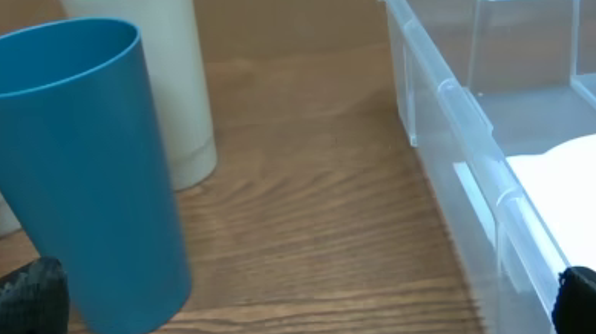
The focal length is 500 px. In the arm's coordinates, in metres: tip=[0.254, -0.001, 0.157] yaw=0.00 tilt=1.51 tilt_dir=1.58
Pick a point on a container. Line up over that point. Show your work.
Container: at (570, 39)
Going straight down, the gripper lands: below the picture
Error right in the picture ~ 0.222 m
Error up in the picture ~ 0.361 m
Picture right, in the arm's axes = (cos(yaw), sin(yaw)) = (cos(0.00), sin(0.00)) = (1.000, 0.000)
Picture up, in the arm's axes = (-sin(yaw), cos(yaw)) = (0.000, 1.000)
Move = error right * picture right + error up * picture up = 0.222 * (1.000, 0.000) + 0.361 * (0.000, 1.000) = (0.222, 0.361) m
Target = tip + move = (0.254, -0.001) + (0.222, 0.361) = (0.476, 0.360) m
Length of the move = sqrt(0.222**2 + 0.361**2) = 0.424 m
Lined up before the move (within 0.02 m)? 0.424 >= 0.02, so no
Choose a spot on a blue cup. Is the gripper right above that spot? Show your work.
Blue cup: at (43, 91)
Going straight down, the gripper lands: below the picture
Error right in the picture ~ -0.111 m
Error up in the picture ~ 0.109 m
Picture right, in the arm's axes = (cos(yaw), sin(yaw)) = (cos(0.00), sin(0.00)) = (1.000, 0.000)
Picture up, in the arm's axes = (-sin(yaw), cos(yaw)) = (0.000, 1.000)
Move = error right * picture right + error up * picture up = -0.111 * (1.000, 0.000) + 0.109 * (0.000, 1.000) = (-0.111, 0.109) m
Target = tip + move = (0.254, -0.001) + (-0.111, 0.109) = (0.143, 0.108) m
Length of the move = sqrt((-0.111)**2 + 0.109**2) = 0.156 m
Lined up (within 0.02 m)? 0.156 >= 0.02, so no
